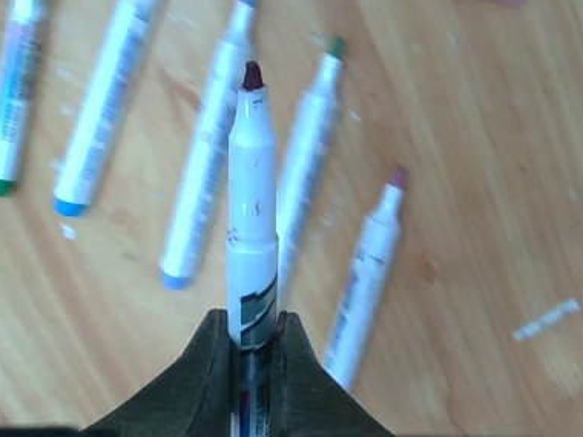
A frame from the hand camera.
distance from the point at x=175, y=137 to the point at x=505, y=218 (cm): 12.4
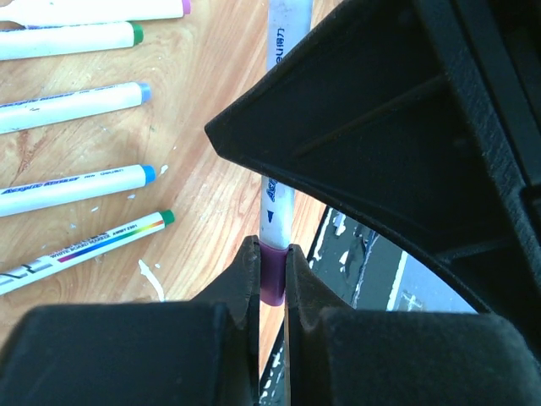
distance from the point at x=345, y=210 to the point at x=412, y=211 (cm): 1.8
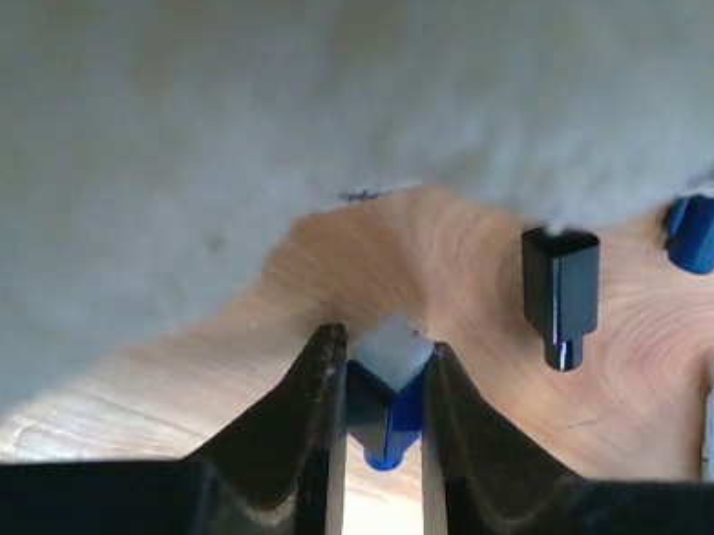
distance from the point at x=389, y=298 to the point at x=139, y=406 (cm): 5.5
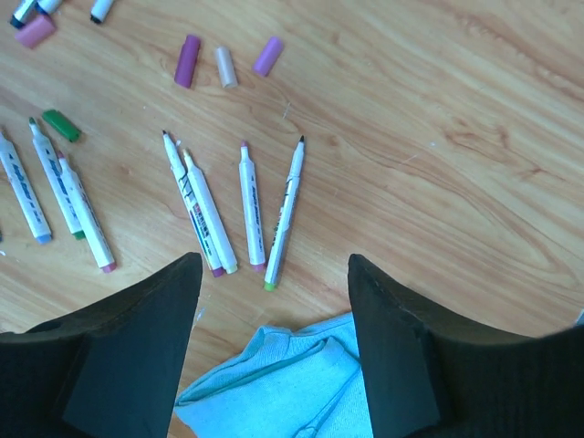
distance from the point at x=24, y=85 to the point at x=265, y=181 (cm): 22.7
